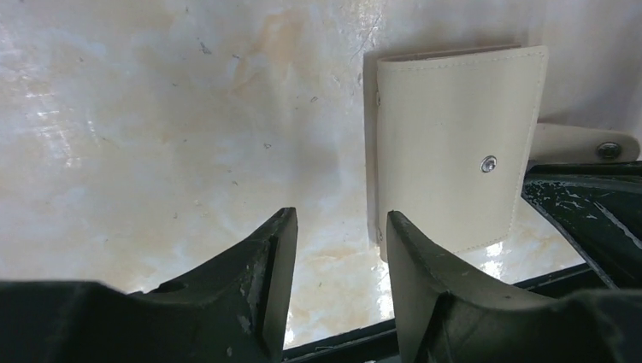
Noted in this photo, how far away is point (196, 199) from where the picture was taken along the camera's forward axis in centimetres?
16.8

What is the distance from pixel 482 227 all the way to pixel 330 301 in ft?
0.312

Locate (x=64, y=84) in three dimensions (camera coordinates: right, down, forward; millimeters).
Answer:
(-92, -35, 135)

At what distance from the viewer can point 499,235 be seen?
197mm

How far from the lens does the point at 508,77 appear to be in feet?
0.506

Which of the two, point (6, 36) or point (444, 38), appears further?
point (444, 38)

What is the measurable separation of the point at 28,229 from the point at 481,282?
175 millimetres

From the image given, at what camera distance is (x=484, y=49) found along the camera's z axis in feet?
0.514

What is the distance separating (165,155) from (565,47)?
192 mm

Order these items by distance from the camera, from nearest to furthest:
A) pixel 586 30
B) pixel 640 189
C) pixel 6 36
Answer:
1. pixel 6 36
2. pixel 640 189
3. pixel 586 30

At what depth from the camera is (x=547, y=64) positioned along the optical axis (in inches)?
6.23

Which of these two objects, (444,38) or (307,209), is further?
(307,209)

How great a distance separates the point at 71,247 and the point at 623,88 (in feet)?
0.939

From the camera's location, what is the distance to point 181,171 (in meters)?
0.160

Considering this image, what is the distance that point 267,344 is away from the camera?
8.8cm

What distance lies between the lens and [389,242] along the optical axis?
0.126 metres

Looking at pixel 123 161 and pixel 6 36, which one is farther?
pixel 123 161

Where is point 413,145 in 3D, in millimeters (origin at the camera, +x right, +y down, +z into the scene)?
(41, -16, 162)

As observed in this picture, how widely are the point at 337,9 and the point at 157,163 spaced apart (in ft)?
0.316

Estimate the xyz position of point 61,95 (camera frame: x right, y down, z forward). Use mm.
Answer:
(-94, -31, 137)

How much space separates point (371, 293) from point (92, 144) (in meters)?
0.162

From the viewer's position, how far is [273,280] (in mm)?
96

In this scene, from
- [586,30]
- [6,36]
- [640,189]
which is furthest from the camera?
[586,30]
